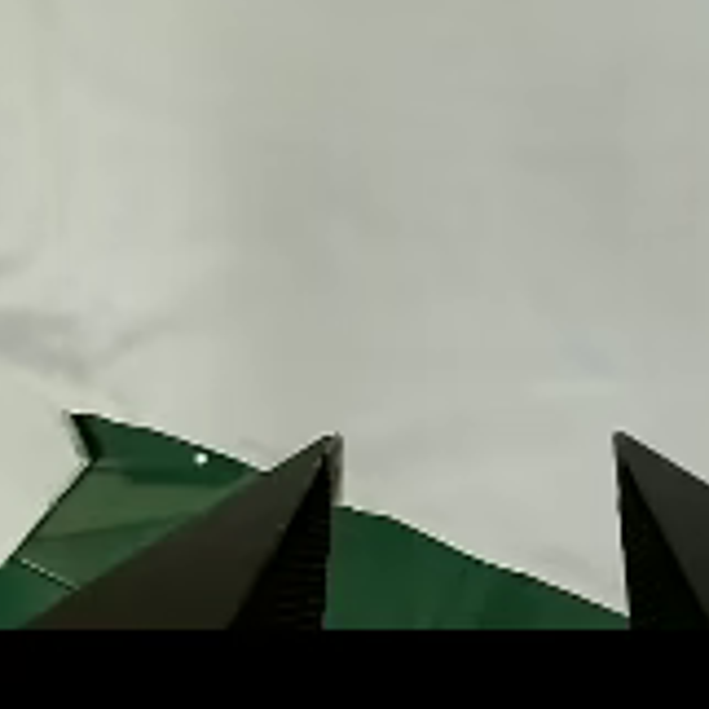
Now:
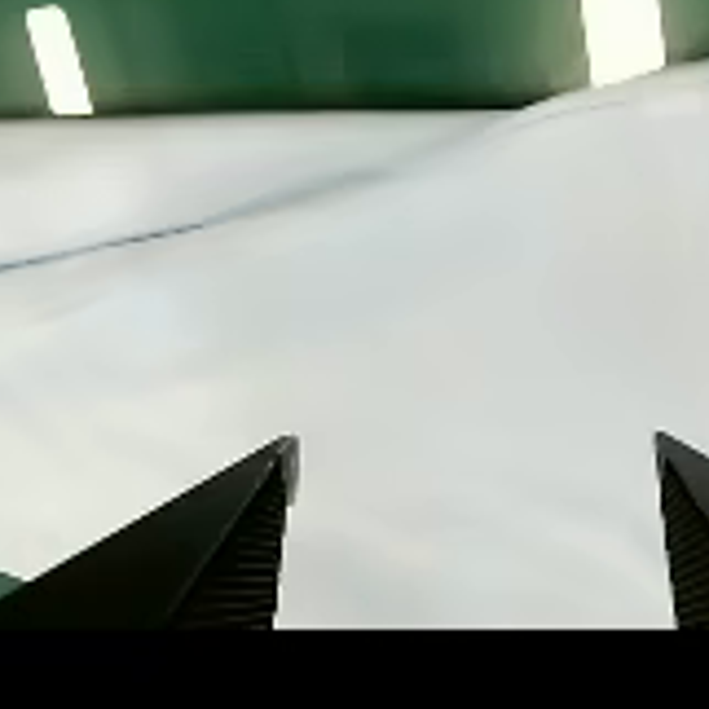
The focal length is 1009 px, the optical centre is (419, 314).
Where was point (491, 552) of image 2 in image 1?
[686, 169]
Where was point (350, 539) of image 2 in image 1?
[515, 170]
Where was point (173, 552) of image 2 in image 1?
on the gripper
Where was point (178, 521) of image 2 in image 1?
on the gripper
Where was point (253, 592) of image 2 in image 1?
on the gripper
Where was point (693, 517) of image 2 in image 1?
on the gripper
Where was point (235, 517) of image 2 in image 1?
on the gripper
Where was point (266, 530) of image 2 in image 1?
on the gripper
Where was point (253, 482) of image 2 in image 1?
on the gripper
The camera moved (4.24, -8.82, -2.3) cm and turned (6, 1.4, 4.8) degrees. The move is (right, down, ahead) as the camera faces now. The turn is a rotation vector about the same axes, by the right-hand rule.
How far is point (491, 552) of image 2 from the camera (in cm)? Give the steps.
Same point in image 1: (686, 169)
Lens distortion: small
With the camera's turn undone = (686, 169) rotated by (-6, -1.4, -4.8) degrees = (649, 256)
Disparity in y = 256 − 552 = -296 px
Pixels from centre = 256 − 314 = -58 px
Depth = (focal length × move down − pixels from centre × move ahead) / disparity = (1009 × (-8.82) − (-58) × (-2.3)) / (-296) = (-8899.38 − 133.4) / (-296) = -9032.78 / (-296) = 30.5 cm
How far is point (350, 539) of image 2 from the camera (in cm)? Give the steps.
Same point in image 1: (515, 170)
Lens distortion: small
With the camera's turn undone = (515, 170) rotated by (-6, -1.4, -4.8) degrees = (482, 270)
Disparity in y = 270 − 539 = -269 px
Pixels from centre = 270 − 314 = -44 px
Depth = (focal length × move down − pixels from centre × move ahead) / disparity = (1009 × (-8.82) − (-44) × (-2.3)) / (-269) = (-8899.38 − 101.2) / (-269) = -9000.58 / (-269) = 33.5 cm
